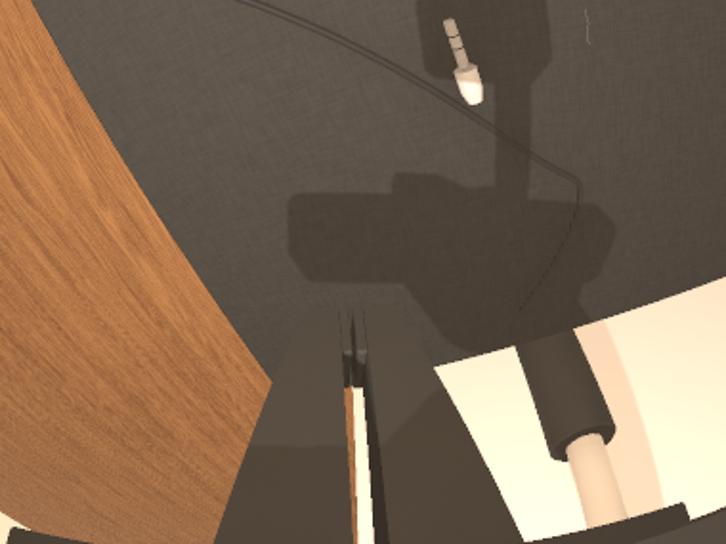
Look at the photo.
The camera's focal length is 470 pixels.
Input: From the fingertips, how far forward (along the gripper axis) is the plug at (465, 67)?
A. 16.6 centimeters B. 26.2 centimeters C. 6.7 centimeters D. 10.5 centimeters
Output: A
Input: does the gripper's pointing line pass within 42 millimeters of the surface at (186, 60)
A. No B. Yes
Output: A
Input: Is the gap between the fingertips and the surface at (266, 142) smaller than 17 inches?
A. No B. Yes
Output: B
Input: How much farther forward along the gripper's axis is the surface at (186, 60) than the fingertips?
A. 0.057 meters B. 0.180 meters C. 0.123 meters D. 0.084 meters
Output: B
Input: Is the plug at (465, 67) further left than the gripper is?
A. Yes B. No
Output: B
